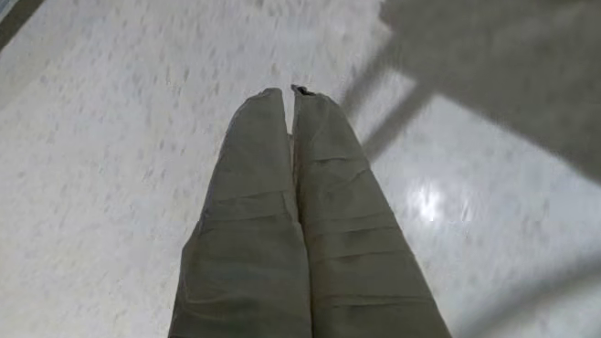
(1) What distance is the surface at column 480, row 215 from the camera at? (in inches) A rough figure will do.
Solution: I'd say 7 inches.
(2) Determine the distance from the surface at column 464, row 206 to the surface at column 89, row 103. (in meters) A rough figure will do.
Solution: Close to 0.17 meters.
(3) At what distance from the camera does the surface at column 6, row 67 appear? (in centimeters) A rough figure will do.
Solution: Depth: 29 centimeters.
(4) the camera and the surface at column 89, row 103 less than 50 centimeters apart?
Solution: Yes
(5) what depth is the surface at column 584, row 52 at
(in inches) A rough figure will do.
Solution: The camera is 5 inches from the surface at column 584, row 52.
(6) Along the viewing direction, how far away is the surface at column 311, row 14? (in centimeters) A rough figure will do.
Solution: Somewhere near 18 centimeters.
